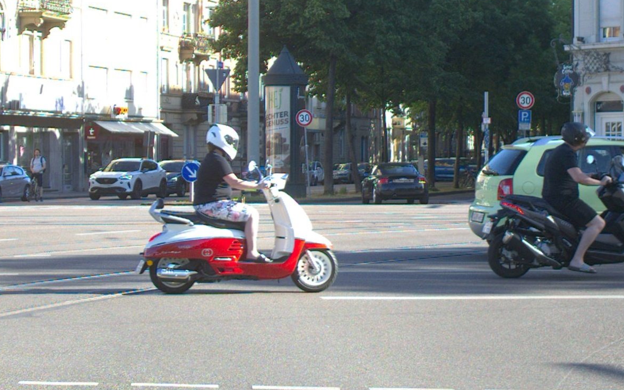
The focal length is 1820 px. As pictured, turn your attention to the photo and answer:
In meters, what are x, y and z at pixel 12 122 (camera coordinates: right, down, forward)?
(-12.82, -3.10, 77.44)

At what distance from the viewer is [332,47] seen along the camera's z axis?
70.5 metres

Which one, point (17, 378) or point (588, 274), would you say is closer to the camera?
point (17, 378)

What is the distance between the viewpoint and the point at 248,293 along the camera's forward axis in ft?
57.0

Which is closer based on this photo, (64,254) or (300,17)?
(64,254)

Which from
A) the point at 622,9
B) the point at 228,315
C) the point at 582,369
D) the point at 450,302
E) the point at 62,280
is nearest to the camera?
the point at 582,369

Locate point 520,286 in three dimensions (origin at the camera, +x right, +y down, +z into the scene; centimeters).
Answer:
(213, 93, 1867)

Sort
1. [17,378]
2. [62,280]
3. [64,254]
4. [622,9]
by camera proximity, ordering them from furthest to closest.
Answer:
[622,9] → [64,254] → [62,280] → [17,378]

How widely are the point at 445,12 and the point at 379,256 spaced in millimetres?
47439

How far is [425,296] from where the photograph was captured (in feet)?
56.9

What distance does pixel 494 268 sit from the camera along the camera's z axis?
19611mm

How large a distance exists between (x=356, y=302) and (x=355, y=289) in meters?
1.31

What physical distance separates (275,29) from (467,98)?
65.0 feet

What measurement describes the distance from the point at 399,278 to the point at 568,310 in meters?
3.27

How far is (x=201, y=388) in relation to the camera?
10.9m

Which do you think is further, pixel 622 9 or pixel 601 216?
pixel 622 9

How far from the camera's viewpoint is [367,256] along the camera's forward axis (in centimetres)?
2291

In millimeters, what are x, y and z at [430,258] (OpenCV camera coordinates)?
(1457, 776, 22556)

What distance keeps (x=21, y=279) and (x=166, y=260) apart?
2307mm

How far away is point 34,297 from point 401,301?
3.39 m

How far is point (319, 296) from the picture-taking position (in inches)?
679

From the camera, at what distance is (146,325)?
14.4 meters

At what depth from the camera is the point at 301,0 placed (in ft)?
221
